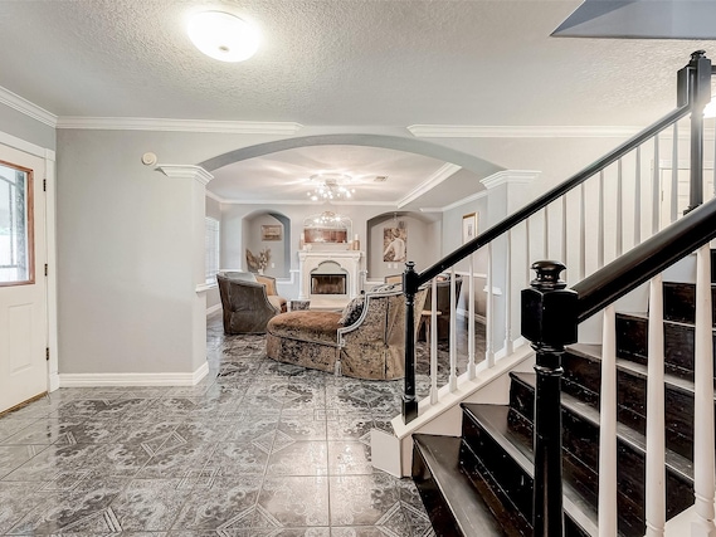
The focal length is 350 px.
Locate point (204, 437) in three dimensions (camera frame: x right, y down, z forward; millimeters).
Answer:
(-993, 1090, 2228)

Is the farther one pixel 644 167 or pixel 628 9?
pixel 644 167

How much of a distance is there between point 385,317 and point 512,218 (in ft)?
5.55

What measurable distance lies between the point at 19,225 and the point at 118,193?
717 millimetres

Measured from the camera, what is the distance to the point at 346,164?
15.4ft

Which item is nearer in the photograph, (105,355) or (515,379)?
(515,379)

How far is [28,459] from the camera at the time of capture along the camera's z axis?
195 centimetres

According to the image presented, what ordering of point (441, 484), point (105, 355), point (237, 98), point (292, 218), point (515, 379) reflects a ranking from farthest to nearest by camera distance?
point (292, 218), point (105, 355), point (237, 98), point (515, 379), point (441, 484)

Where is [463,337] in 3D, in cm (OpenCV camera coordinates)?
(149, 98, 493)

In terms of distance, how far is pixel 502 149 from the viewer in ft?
10.2

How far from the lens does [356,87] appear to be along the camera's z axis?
2.40 meters

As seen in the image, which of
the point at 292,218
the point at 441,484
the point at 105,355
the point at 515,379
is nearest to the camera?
the point at 441,484

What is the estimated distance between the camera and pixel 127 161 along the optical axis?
297 centimetres

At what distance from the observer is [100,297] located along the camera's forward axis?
9.85ft

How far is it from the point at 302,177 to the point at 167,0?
3.87 meters

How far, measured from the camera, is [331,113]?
2815mm

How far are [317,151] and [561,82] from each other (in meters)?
2.59

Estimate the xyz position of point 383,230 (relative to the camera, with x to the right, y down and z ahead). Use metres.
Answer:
(0.64, -0.96, 8.83)

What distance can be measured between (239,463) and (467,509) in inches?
49.4

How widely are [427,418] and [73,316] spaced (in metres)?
3.09

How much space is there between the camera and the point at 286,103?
8.64 feet

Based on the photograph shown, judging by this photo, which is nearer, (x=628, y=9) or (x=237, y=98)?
(x=628, y=9)

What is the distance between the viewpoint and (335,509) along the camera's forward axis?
1.62 m
